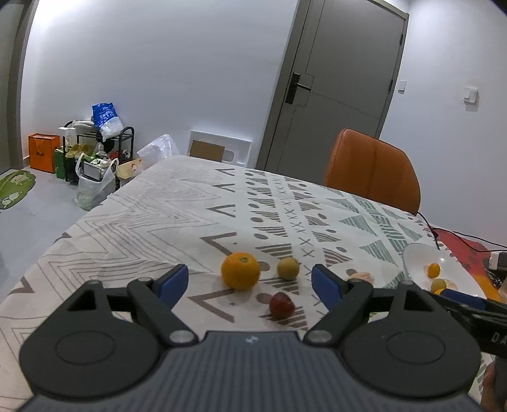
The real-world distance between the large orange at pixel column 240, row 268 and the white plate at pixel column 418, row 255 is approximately 12.0 inches.
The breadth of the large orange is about 1.5 inches.
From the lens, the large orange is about 8.5 inches away.
